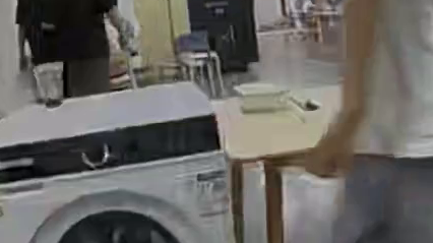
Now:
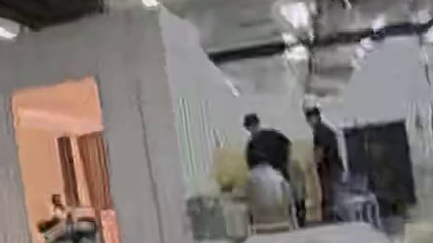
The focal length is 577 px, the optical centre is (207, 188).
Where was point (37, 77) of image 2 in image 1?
out of view
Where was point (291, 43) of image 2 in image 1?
out of view
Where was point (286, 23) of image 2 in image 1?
out of view
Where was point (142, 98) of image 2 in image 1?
out of view
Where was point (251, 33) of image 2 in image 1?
out of view
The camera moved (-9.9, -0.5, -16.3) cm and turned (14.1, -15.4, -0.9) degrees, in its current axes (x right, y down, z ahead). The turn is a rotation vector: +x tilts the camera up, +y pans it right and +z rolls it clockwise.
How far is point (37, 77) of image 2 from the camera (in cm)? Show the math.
Match in image 1: out of view, so can't triangulate
Depth by eye ≈ 669.6 cm
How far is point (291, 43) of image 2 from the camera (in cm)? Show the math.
Match in image 1: out of view, so can't triangulate
Depth by eye ≈ 848.2 cm
